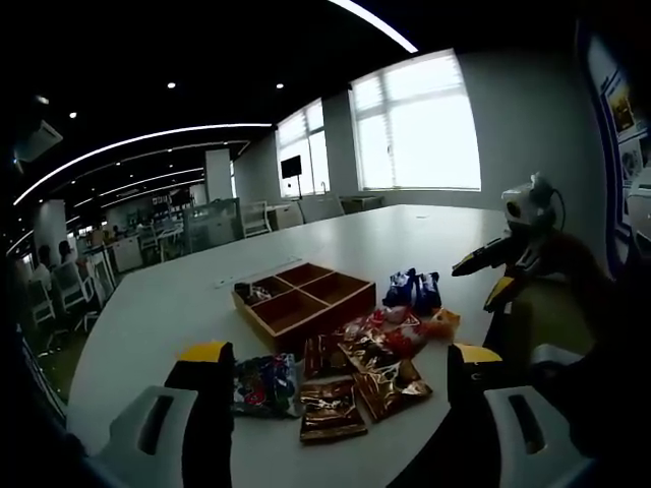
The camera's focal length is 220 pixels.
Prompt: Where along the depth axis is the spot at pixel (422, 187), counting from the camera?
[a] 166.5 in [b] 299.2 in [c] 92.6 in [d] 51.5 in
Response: c

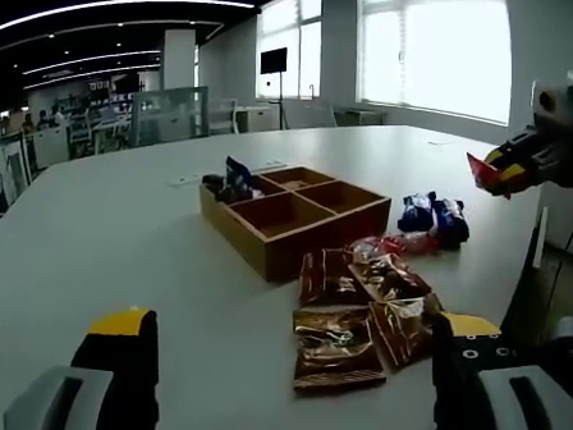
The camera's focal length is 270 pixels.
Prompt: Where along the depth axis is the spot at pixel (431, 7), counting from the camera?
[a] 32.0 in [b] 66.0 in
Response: b

